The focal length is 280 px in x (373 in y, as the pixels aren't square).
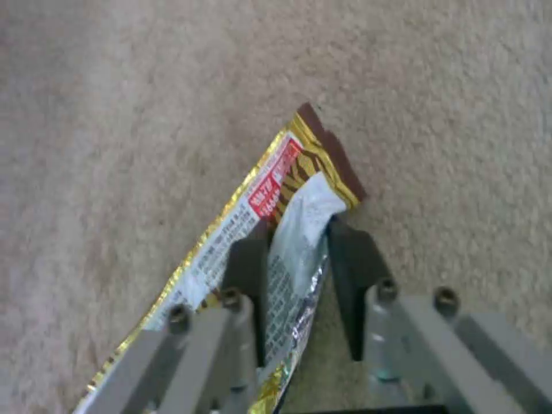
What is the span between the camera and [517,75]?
0.133m

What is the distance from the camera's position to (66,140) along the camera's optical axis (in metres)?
0.172

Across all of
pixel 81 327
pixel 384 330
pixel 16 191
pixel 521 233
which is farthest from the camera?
pixel 16 191

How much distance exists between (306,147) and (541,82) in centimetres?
11.2

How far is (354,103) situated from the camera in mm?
144

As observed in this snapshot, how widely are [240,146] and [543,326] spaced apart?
0.147m

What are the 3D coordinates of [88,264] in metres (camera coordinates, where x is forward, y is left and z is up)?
(0.154, 0.103, -0.025)

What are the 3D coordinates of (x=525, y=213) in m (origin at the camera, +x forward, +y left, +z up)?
(0.123, -0.110, -0.003)

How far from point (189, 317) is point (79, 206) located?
0.125 m

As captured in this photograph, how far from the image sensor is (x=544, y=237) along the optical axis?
0.395 ft

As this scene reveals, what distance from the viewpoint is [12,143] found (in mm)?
179

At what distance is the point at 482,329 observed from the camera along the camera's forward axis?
6.8 cm

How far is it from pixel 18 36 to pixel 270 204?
20.5 cm

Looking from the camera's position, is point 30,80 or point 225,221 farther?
point 30,80

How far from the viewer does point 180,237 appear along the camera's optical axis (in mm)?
146

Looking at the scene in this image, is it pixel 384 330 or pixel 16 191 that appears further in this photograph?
pixel 16 191

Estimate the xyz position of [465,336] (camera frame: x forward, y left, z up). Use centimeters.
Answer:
(7.2, -4.9, -2.6)

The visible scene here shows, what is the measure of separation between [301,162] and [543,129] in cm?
11.1

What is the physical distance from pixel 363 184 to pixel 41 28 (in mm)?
226

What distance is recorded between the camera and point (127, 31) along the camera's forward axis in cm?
17.8

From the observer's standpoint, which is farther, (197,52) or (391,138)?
(197,52)

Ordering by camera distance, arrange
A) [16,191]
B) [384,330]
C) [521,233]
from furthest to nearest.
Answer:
[16,191] > [521,233] > [384,330]

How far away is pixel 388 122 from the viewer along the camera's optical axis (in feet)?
0.459
